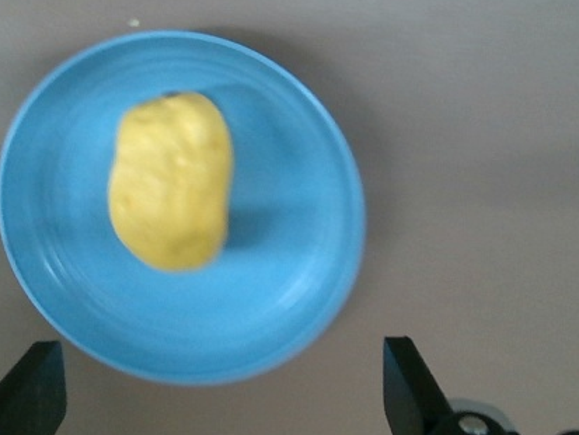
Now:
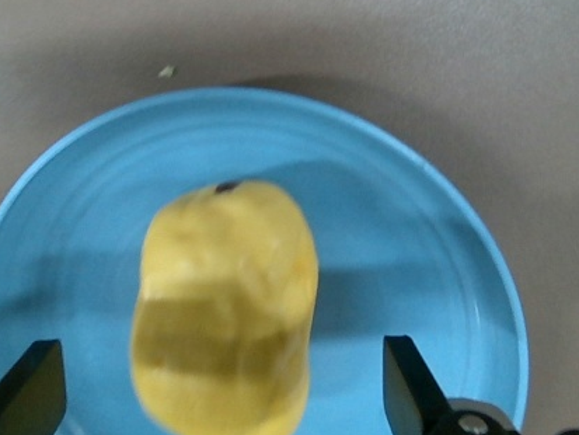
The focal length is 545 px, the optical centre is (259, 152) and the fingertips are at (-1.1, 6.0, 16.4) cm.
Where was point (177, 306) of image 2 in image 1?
[138, 164]
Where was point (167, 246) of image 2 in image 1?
[133, 127]
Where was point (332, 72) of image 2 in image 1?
[256, 26]
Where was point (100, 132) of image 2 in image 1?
[90, 59]
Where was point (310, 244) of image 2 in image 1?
[225, 132]
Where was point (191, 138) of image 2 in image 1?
[151, 65]
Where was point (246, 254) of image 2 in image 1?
[182, 133]
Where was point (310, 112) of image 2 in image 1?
[232, 51]
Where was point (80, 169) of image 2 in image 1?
[76, 88]
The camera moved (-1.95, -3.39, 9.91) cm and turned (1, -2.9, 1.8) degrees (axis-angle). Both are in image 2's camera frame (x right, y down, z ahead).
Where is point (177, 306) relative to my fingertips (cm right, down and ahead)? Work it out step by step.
In image 1: (138, 164)
Lens distortion: small
Without the rotation = (138, 164) rotated by (-1, 2.9, -1.8) degrees = (167, 177)
Parallax in y = 177 - 306 = -129 px
Pixels from centre = 177 - 152 = 25 px
Depth = (focal length × move down - pixels from centre × move ahead) / parallax = (545 × (-3.39) - 25 × 9.91) / (-129) = (-1847.55 - 247.75) / (-129) = -2095.3 / (-129) = 16.2 cm
Right of the camera = (x - centre x) × depth / focal length = (177 - 259) × 16.2 / 545 = -2.4 cm
Down from the camera = (y - centre y) × depth / focal length = (306 - 152) × 16.2 / 545 = 4.6 cm
Offset = (right, down, depth) - fingertips = (-2.4, 4.6, 16.2) - (-1.1, 6.0, 16.4) = (-1.3, -1.4, -0.2) cm
If I closed now, would that point be between the fingertips? maybe
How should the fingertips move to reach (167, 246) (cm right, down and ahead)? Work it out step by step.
In image 1: (133, 127)
Lens distortion: small
Without the rotation = (133, 127) rotated by (-1, 2.9, -1.8) degrees = (161, 140)
Parallax in y = 140 - 246 = -106 px
Pixels from centre = 140 - 152 = -12 px
Depth = (focal length × move down - pixels from centre × move ahead) / parallax = (545 × (-3.39) - (-12) × 9.91) / (-106) = (-1847.55 - (-118.92)) / (-106) = -1728.63 / (-106) = 16.3 cm
Right of the camera = (x - centre x) × depth / focal length = (167 - 259) × 16.3 / 545 = -2.8 cm
Down from the camera = (y - centre y) × depth / focal length = (246 - 152) × 16.3 / 545 = 2.8 cm
Offset = (right, down, depth) - fingertips = (-2.8, 2.8, 16.3) - (-1.1, 6.0, 16.4) = (-1.7, -3.2, -0.1) cm
If I closed now, would that point be between the fingertips? no
